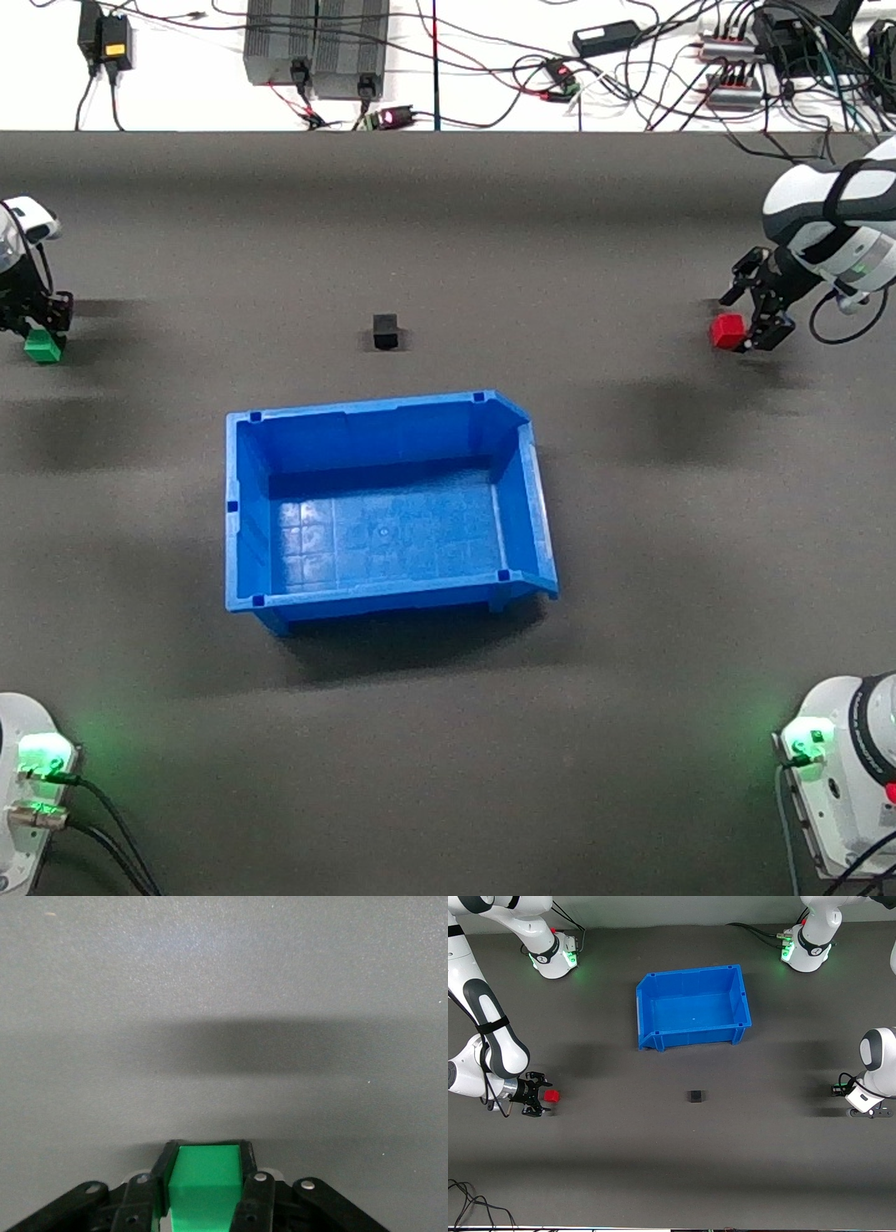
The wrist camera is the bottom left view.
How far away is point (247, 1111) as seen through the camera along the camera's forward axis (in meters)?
0.150

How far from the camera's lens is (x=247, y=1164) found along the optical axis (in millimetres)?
131

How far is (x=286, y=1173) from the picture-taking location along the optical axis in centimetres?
16.0

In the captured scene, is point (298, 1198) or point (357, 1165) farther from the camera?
point (357, 1165)

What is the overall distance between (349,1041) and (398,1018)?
0.027m

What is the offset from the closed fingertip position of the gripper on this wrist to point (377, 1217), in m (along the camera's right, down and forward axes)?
(0.104, 0.031, 0.002)

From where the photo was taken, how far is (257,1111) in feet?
0.493

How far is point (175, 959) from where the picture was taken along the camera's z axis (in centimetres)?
13.1

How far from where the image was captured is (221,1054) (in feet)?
0.468

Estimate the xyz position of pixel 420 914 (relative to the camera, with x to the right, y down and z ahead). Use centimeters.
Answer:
(9.0, -7.1, 12.5)

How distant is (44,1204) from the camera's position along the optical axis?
0.548 feet

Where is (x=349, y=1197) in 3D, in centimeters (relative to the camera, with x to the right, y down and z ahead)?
(7.5, 7.9, 16.3)

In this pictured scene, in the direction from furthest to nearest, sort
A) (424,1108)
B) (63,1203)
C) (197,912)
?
(424,1108) > (197,912) > (63,1203)

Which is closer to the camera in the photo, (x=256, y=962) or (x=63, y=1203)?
(x=63, y=1203)

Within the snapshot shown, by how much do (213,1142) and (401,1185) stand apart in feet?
0.377

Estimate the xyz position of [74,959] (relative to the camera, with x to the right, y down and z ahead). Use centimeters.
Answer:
(-7.4, -5.3, 13.2)

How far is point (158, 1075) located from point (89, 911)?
85 millimetres

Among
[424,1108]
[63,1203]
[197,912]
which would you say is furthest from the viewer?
[424,1108]

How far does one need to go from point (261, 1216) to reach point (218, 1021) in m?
0.090

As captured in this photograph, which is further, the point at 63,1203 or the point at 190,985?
the point at 190,985

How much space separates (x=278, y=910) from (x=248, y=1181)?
12.2cm

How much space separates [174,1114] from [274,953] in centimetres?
9.9

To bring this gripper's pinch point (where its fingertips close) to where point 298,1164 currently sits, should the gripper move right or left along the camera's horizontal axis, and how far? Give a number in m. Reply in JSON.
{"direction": "right", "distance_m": 0.052}

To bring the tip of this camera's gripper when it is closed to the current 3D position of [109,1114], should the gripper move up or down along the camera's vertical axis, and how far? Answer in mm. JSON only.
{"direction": "up", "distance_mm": 35}

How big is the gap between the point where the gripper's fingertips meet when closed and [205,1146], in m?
0.021

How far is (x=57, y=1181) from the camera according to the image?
0.162 m

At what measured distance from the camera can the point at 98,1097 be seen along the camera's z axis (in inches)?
5.87
